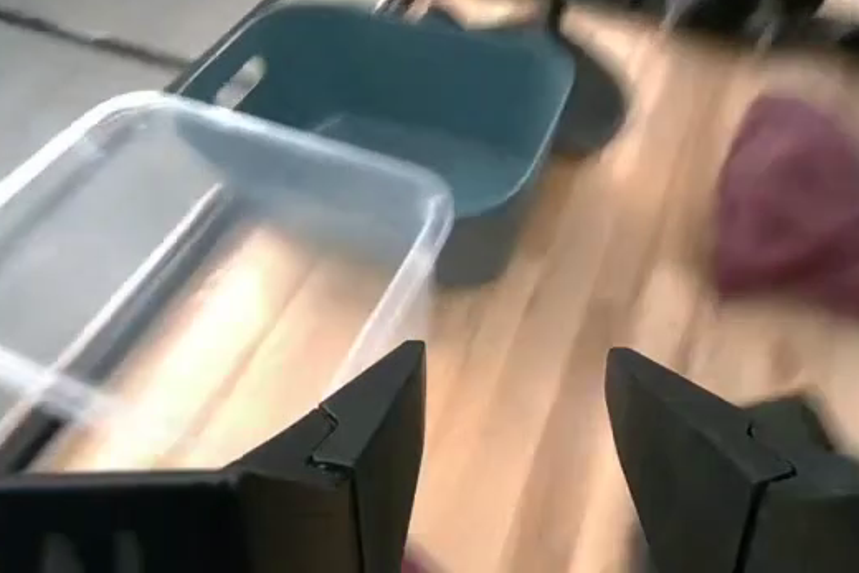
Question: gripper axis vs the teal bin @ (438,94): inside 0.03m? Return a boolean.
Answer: False

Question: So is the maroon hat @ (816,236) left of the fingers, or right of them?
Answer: right

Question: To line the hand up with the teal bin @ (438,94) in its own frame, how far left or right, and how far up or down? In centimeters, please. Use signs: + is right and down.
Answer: [-5.4, -4.8]

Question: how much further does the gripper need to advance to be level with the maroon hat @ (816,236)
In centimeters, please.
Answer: 28.2

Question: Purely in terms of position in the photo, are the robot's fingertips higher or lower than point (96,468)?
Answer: Higher

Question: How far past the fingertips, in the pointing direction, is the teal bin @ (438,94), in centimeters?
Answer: 42.0

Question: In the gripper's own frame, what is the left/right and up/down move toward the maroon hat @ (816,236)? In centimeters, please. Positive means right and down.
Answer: [23.3, 4.8]

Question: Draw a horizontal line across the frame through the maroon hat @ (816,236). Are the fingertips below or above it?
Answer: Below

